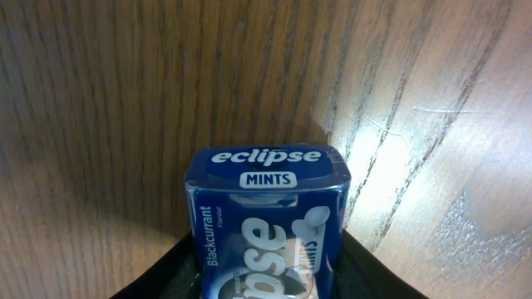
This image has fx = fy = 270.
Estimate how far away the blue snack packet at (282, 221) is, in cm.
6.8
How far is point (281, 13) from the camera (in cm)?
6.5
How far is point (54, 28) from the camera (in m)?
0.07
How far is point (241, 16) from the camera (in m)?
0.07
